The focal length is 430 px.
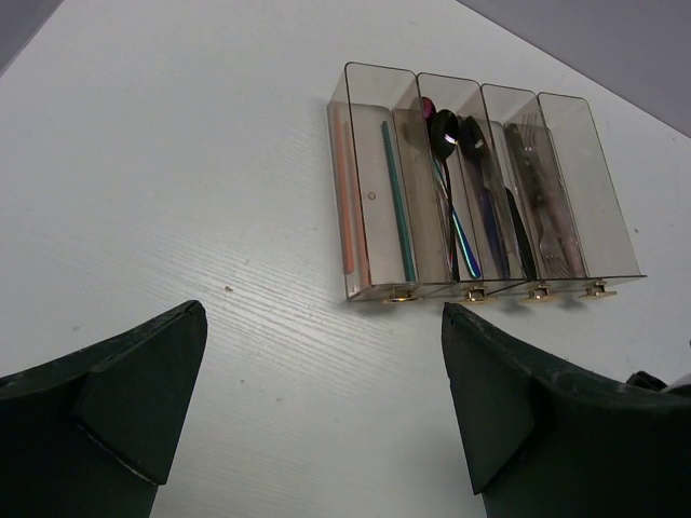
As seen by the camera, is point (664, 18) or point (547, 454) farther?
point (664, 18)

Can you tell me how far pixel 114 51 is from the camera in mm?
402

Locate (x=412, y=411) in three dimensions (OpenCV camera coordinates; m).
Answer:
(0.070, 0.137, 0.392)

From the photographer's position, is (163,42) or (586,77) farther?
(586,77)

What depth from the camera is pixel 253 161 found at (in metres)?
0.41

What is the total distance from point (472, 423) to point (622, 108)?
0.69m

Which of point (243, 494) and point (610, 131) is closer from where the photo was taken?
point (243, 494)

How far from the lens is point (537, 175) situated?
1.693 feet

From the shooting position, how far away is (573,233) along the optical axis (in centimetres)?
50.2

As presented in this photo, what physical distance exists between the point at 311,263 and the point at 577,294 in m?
0.32

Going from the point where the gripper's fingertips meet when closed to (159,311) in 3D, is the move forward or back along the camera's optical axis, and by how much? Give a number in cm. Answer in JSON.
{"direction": "forward", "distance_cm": 20.0}

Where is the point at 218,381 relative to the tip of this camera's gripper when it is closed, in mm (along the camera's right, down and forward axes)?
(-92, 81, 199)

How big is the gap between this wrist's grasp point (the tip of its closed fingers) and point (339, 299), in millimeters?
252

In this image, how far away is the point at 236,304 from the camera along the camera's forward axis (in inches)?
14.58

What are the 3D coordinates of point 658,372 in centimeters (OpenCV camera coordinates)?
(38.0, 13.0, 49.6)

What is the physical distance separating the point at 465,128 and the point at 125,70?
35.9 cm

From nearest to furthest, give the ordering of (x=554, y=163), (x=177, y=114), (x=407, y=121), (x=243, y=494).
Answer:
(x=243, y=494) < (x=177, y=114) < (x=407, y=121) < (x=554, y=163)

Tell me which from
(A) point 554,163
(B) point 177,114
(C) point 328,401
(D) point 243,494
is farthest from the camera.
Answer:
(A) point 554,163

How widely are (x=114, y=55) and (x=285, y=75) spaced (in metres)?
0.17

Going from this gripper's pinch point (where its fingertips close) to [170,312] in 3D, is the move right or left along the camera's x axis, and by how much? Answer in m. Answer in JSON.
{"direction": "left", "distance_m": 0.045}

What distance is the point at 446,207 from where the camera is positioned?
0.47m

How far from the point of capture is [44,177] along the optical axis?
35.1 centimetres

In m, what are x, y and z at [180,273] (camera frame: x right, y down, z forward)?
(-0.134, 0.009, 0.363)

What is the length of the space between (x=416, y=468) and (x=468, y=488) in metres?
0.06

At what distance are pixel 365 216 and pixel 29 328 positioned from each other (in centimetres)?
30.3

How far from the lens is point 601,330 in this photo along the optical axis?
48.8 centimetres

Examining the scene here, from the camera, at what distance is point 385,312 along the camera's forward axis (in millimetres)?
412
